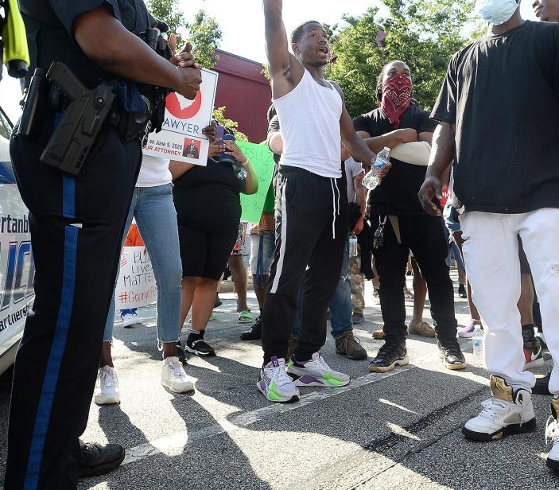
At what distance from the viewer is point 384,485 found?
2149mm

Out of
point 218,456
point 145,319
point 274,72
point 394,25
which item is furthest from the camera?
point 394,25

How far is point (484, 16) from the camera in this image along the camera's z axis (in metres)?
2.99

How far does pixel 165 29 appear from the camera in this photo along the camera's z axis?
2.38m

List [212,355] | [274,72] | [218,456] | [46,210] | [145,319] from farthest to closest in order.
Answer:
1. [145,319]
2. [212,355]
3. [274,72]
4. [218,456]
5. [46,210]

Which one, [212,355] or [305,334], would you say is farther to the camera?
[212,355]

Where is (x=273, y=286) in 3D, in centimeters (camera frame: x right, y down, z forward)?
(-4, 24, 350)

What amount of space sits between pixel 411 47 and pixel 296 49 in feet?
66.6

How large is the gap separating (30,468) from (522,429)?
2090mm

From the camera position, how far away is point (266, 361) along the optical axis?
11.4 feet

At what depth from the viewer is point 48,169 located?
5.71ft

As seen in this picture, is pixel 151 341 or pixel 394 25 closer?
pixel 151 341

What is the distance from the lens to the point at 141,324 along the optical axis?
6299mm

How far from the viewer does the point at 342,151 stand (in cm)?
522

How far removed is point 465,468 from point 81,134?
1.82 m

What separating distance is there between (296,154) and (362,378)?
58.4 inches

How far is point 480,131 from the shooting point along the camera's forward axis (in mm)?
2859

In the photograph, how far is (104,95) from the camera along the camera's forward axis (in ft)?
5.90

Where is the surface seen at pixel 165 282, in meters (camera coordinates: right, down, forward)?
(-0.68, 0.22, 3.61)

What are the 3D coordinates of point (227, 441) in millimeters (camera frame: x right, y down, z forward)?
(-224, 849, 2648)

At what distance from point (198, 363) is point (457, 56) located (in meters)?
2.70

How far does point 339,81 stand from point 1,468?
21896mm

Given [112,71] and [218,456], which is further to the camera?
[218,456]
